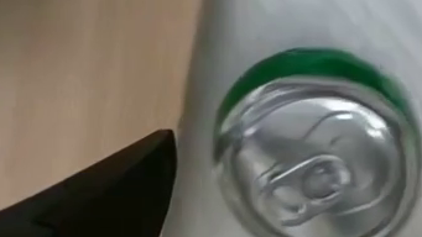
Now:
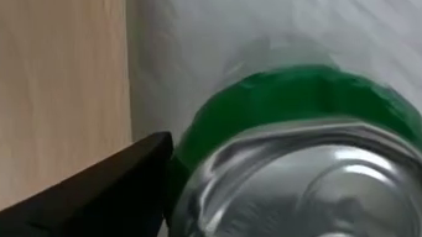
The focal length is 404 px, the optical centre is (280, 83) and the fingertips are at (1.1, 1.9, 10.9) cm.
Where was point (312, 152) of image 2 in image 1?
[323, 100]
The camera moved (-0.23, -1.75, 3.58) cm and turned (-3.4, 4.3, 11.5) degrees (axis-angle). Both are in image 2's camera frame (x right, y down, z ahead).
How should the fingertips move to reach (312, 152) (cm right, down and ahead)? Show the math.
Match in image 1: (323, 100)
Lens distortion: small
Corrected for the turn = (323, 100) rotated by (3.4, -4.3, -11.5) degrees = (293, 70)
Shift in y = 70 - 152 = -82 px
Pixels from centre = 70 - 83 = -13 px
Depth = (focal length * move down - pixels from centre * move ahead) / shift = (404 * (-1.75) - (-13) * 3.58) / (-82) = (-707 - (-46.54)) / (-82) = -660.46 / (-82) = 8.1 cm
Right of the camera = (x - centre x) * depth / focal length = (312 - 280) * 8.1 / 404 = 0.6 cm
Down from the camera = (y - centre y) * depth / focal length = (152 - 83) * 8.1 / 404 = 1.4 cm
Offset = (right, down, depth) - fingertips = (0.6, 1.4, 8.1) - (1.1, 1.9, 10.9) = (-0.5, -0.5, -2.8) cm
Between the fingers? maybe
